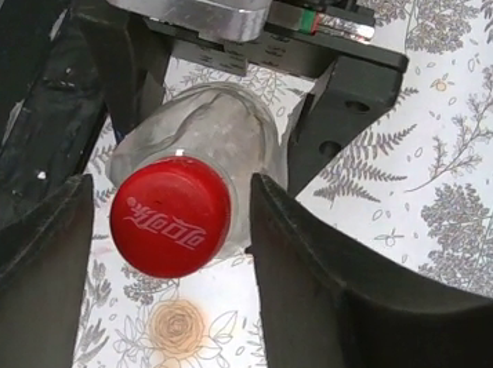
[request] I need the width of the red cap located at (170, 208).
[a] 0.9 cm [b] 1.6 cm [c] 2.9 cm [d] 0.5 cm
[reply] c
